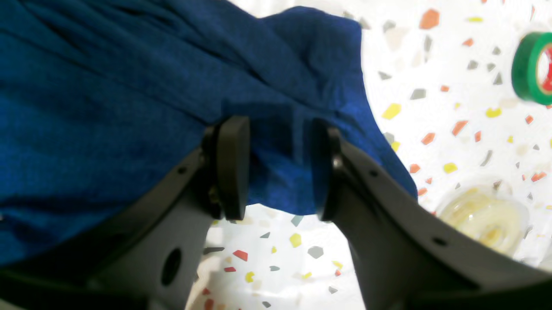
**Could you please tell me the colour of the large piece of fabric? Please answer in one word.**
Blue

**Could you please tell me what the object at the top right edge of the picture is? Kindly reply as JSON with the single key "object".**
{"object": "roll of tape"}

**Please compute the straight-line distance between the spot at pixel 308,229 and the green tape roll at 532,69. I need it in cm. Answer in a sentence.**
The estimated distance from the green tape roll at 532,69 to the spot at pixel 308,229 is 19.6 cm.

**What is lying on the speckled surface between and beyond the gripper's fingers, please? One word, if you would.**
Cloth

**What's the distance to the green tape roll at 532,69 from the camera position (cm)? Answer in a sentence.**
Relative to the camera, the green tape roll at 532,69 sits at a depth of 15.9 cm.

